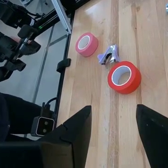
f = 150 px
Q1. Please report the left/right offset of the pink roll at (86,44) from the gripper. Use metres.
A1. Roughly 0.043 metres left for the pink roll at (86,44).

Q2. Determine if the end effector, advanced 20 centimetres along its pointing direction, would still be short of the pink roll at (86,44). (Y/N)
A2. Y

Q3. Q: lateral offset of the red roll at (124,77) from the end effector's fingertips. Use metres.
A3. 0.039 metres right to line up with the red roll at (124,77).

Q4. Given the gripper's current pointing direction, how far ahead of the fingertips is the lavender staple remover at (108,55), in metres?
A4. 0.251 metres ahead.

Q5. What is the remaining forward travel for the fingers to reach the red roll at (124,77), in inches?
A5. 7.5 inches more.

